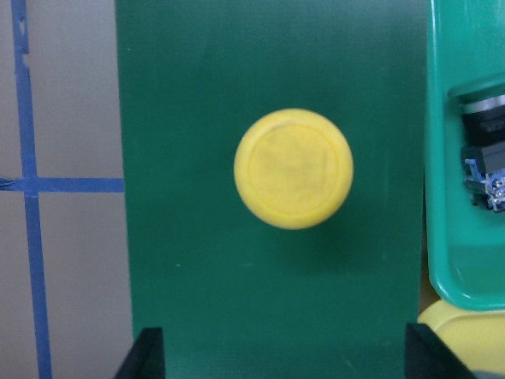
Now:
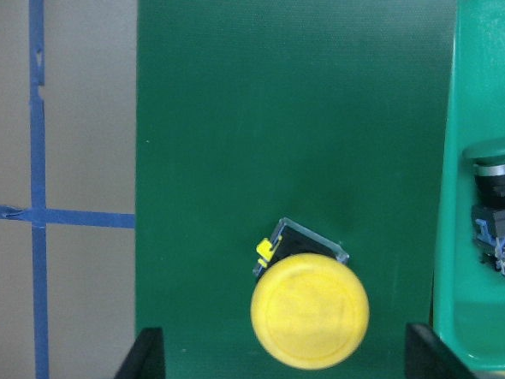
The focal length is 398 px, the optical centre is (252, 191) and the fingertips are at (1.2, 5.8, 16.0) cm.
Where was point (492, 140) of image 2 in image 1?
[477, 79]
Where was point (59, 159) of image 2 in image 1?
[47, 127]
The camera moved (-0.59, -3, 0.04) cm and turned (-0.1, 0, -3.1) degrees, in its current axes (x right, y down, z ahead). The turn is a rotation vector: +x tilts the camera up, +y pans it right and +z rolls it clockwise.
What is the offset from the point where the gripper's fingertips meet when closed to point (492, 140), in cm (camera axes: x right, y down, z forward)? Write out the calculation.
Match in image 1: (477, 79)
Lens distortion: small
With the camera's turn undone = (477, 79) rotated by (0.1, 0, 3.1) degrees = (483, 91)
Disparity in y = 91 - 140 = -49 px
Pixels from centre = 91 - 191 = -100 px
Depth = (focal length * move down - pixels from centre * move ahead) / disparity = (398 * (-3) - (-100) * 0.04) / (-49) = (-1194 - (-4)) / (-49) = -1190 / (-49) = 24.3 cm
Right of the camera = (x - centre x) * depth / focal length = (492 - 252) * 24.3 / 398 = 14.7 cm
Down from the camera = (y - centre y) * depth / focal length = (140 - 191) * 24.3 / 398 = -3.1 cm
From the fingertips = (right, down, depth) - fingertips = (14.7, -3.1, 24.3) - (1.2, 5.8, 16.0) = (13.5, -8.9, 8.3) cm
Would the fingertips close on that exact spot? no
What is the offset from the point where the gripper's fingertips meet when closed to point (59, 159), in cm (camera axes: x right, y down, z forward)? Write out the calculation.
Match in image 1: (47, 127)
Lens distortion: small
With the camera's turn undone = (47, 127) rotated by (0.1, 0, 3.1) degrees = (51, 115)
Disparity in y = 115 - 159 = -44 px
Pixels from centre = 115 - 191 = -76 px
Depth = (focal length * move down - pixels from centre * move ahead) / disparity = (398 * (-3) - (-76) * 0.04) / (-44) = (-1194 - (-3.04)) / (-44) = -1190.96 / (-44) = 27.1 cm
Right of the camera = (x - centre x) * depth / focal length = (59 - 252) * 27.1 / 398 = -13.1 cm
Down from the camera = (y - centre y) * depth / focal length = (159 - 191) * 27.1 / 398 = -2.2 cm
From the fingertips = (right, down, depth) - fingertips = (-13.1, -2.2, 27.1) - (1.2, 5.8, 16.0) = (-14.3, -8.0, 11.1) cm
Would the fingertips close on that exact spot? no
